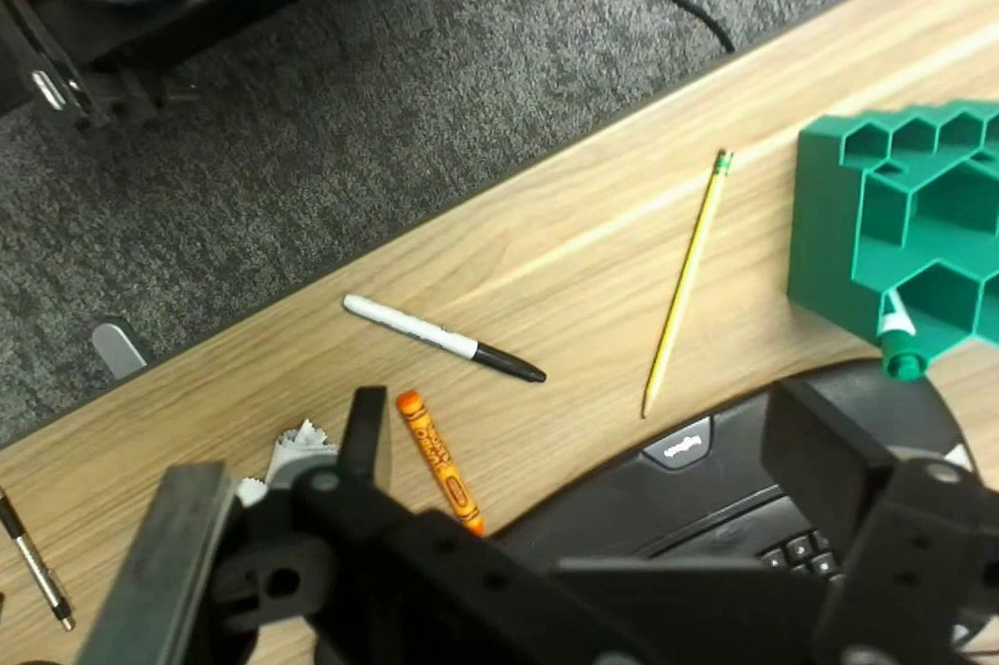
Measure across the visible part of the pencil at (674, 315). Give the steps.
Real span: about 17.4 cm
Edge pixels: (643, 416), (726, 150)
Span in pixels = sqrt((726 - 643)^2 + (416 - 150)^2) = 279 px
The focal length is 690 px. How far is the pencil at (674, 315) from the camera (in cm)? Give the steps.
Distance = focal length * real span / span in pixels = 690 * 17.4 / 279 = 43.0 cm
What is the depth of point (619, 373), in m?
0.453
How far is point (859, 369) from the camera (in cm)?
44.6
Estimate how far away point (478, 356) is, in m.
0.431
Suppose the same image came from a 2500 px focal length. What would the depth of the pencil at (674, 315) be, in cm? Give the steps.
Distance = focal length * real span / span in pixels = 2500 * 17.4 / 279 = 155.9 cm
